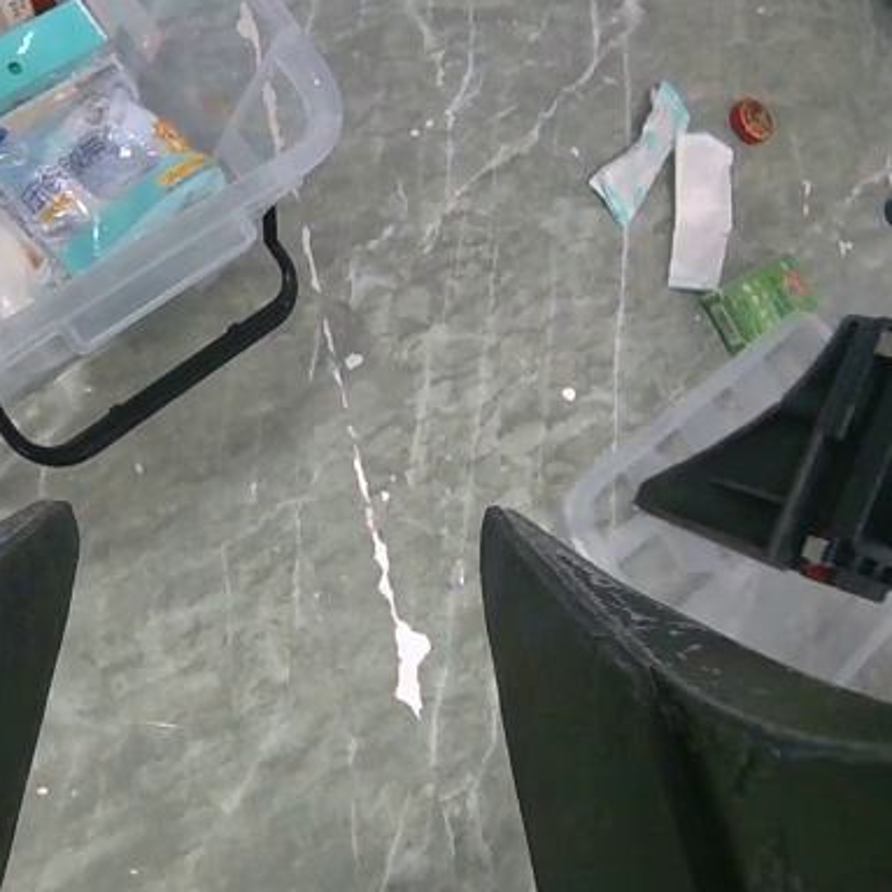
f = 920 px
If a scanner bar swept this photo starting at its right side, which would it pass over later, the blue sachet pack or the green packet at 755,294?
the blue sachet pack
Suppose the green packet at 755,294 and the blue sachet pack switched positions. On which side of the green packet at 755,294 would the blue sachet pack then be, left or right?
right
